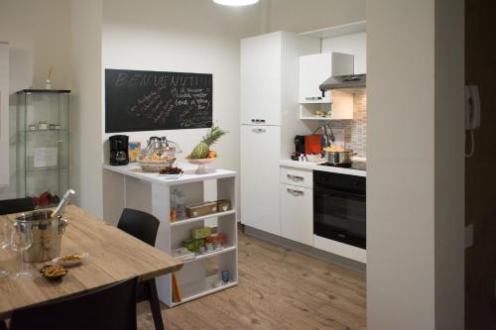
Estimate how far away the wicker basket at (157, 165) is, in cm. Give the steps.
Opposite edges: (138, 162), (175, 160)
Actual size ~ 29.7 cm
Size in the image = sqrt((175 - 138)**2 + (162 - 160)**2) = 37 px
Focal length ~ 470 px
Depth = focal length * actual size / size in the image = 470 * 29.7 / 37 = 377.3 cm
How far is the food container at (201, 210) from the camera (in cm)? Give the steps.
Opposite edges: (186, 212), (217, 205)
Actual size ~ 24.4 cm
Size in the image = sqrt((217 - 186)**2 + (212 - 205)**2) = 32 px
Depth = focal length * actual size / size in the image = 470 * 24.4 / 32 = 358.4 cm
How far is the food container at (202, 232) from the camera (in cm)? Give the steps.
Opposite edges: (190, 233), (211, 231)
Actual size ~ 16.8 cm
Size in the image = sqrt((211 - 190)**2 + (233 - 231)**2) = 21 px
Depth = focal length * actual size / size in the image = 470 * 16.8 / 21 = 376.0 cm
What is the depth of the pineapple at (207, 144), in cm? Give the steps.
Opposite edges: (217, 126), (193, 159)
Actual size ~ 32.1 cm
Size in the image = sqrt((217 - 193)**2 + (159 - 126)**2) = 41 px
Depth = focal length * actual size / size in the image = 470 * 32.1 / 41 = 368.0 cm
